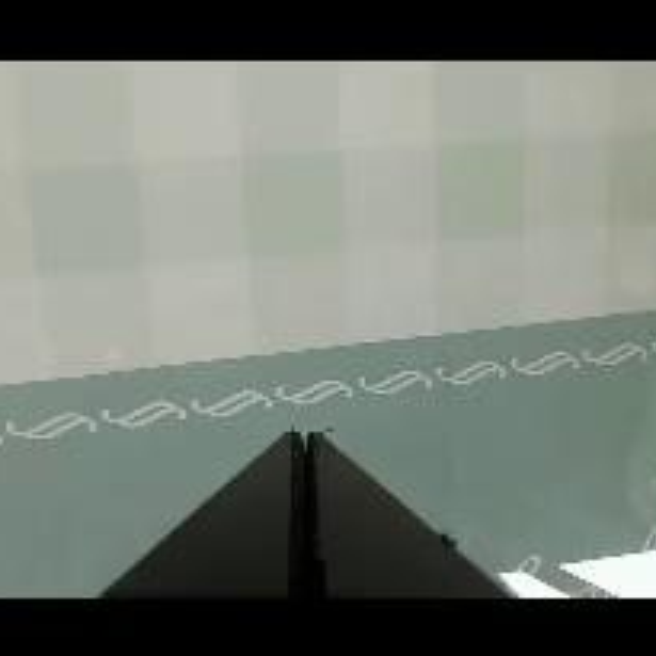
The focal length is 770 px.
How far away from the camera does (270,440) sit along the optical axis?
31.8 cm

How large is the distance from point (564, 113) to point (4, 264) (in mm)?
231

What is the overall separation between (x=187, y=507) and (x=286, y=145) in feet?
0.496

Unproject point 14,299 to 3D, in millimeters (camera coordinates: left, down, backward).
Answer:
(117, -11, -284)

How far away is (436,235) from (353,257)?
3.7 cm

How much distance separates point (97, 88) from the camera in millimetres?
279

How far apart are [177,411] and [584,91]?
0.213m

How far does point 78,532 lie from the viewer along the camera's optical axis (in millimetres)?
305

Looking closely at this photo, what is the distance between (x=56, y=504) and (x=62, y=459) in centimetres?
1.9

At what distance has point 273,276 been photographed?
1.005ft

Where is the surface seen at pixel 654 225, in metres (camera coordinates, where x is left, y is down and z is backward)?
(-0.144, -0.045, -0.343)

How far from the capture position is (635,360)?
352 millimetres

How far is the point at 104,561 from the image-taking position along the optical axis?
30.9 centimetres

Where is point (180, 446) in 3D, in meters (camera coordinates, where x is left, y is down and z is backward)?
(0.059, 0.048, -0.309)

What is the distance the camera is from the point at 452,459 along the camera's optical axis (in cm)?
33.9

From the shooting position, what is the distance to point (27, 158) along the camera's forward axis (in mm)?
277

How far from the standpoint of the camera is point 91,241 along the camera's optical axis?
0.287m

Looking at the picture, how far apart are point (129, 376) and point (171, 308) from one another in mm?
31
